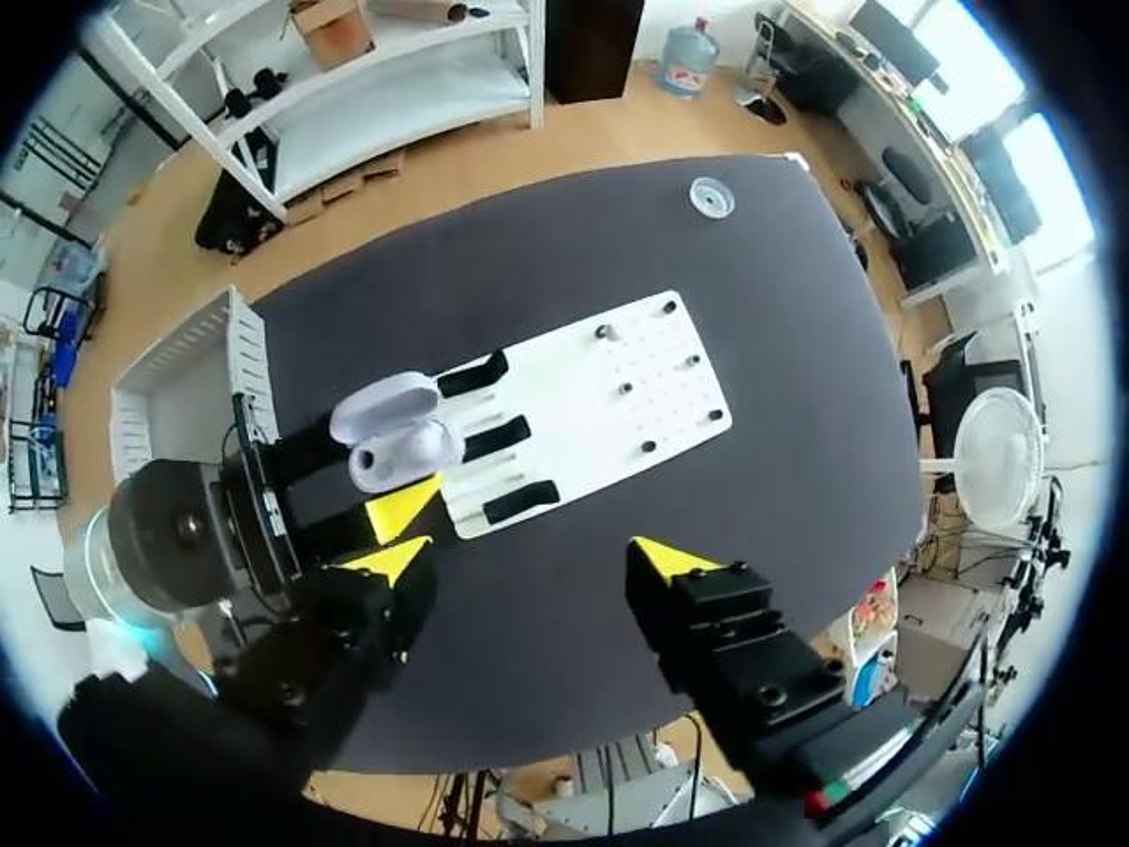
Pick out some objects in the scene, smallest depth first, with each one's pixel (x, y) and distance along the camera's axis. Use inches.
1. white pegboard: [247, 357]; 12.5 in
2. white pegboard: [611, 397]; 14.0 in

